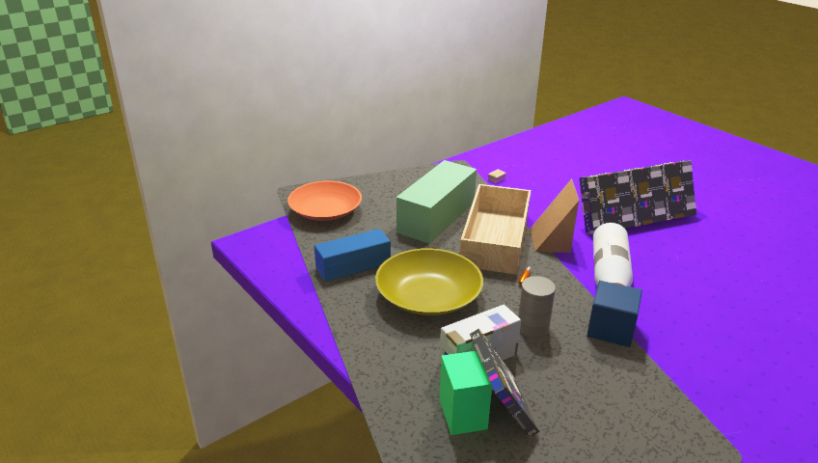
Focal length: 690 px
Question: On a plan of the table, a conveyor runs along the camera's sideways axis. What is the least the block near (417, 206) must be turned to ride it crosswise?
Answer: 31 degrees

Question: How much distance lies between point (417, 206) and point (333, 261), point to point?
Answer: 14.1 cm

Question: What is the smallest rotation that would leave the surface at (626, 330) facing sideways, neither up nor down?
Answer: 0 degrees

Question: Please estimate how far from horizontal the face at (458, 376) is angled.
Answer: 0 degrees

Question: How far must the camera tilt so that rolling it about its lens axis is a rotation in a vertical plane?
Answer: 32 degrees

